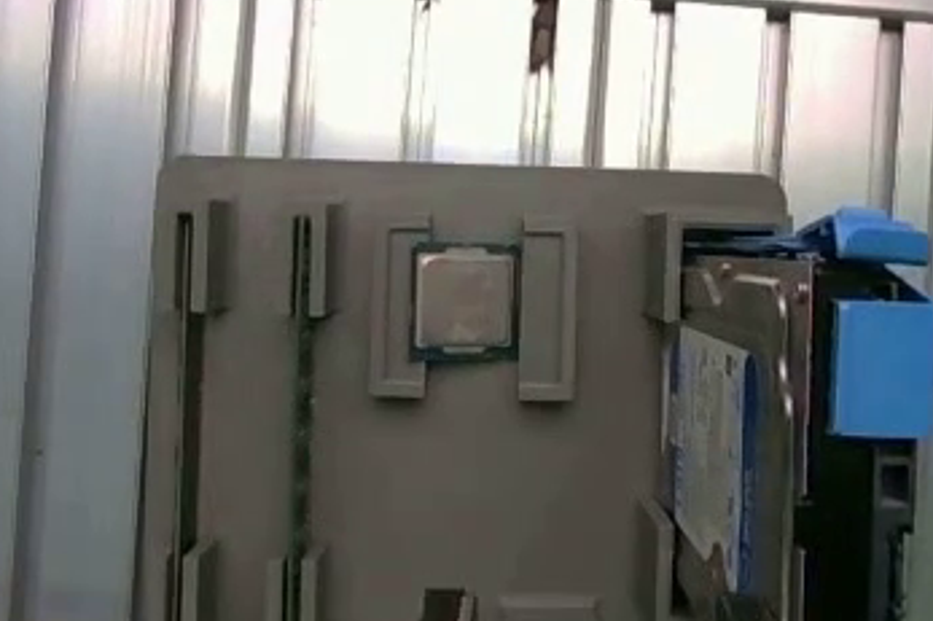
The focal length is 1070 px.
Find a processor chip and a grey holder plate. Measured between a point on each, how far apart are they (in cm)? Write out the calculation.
Processor chip: pixel (463, 299), depth ~ 34.1 cm
Grey holder plate: pixel (286, 455), depth ~ 34.6 cm
Difference across the image ~ 7.8 cm
Depth difference = 34.6 - 34.1 = 0.5 cm
Distance = sqrt(difference across the image**2 + depth difference**2) = sqrt(7.8**2 + 0.5**2) = 7.8 cm
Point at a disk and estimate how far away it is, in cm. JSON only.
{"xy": [716, 431], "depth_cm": 27.1}
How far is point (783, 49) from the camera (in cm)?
36.8
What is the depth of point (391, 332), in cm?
34.0
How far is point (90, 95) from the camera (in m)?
0.35
